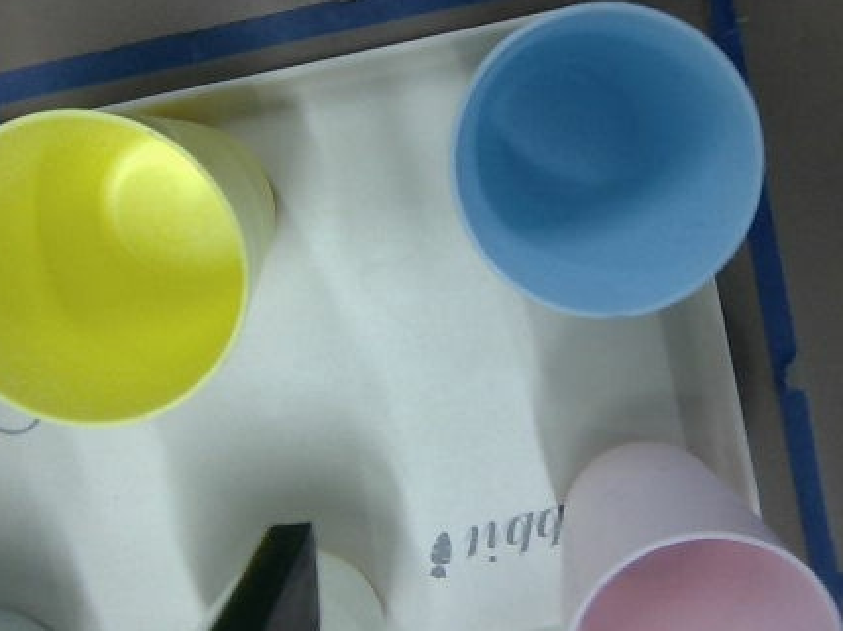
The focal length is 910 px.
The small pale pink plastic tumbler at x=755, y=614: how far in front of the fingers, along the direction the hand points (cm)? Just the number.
10.8
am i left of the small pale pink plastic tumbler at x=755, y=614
Yes.
